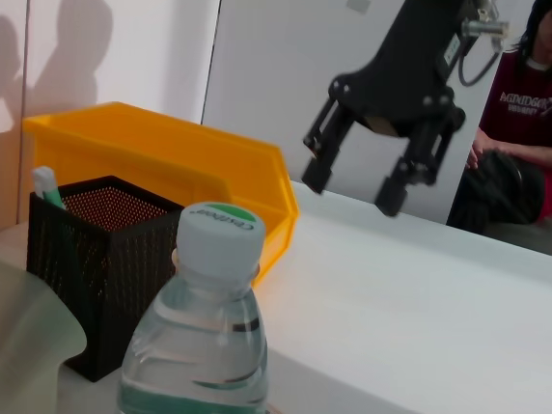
Input: How far away from the viewer does the person near [528, 102] sit?
1) 96 centimeters
2) 211 centimeters
3) 44 centimeters
4) 20 centimeters
Output: 2
Input: How much greater is the camera distance to the black bag near [504, 185] than to the spot at pixel [390, 281]?
1) 264 centimeters
2) 131 centimeters
Output: 2
Input: Please compare the spot at pixel [542, 329] and the plain pale wall near [277, 44] and say which is nearer to the camera.
1) the plain pale wall near [277, 44]
2) the spot at pixel [542, 329]
Output: 2
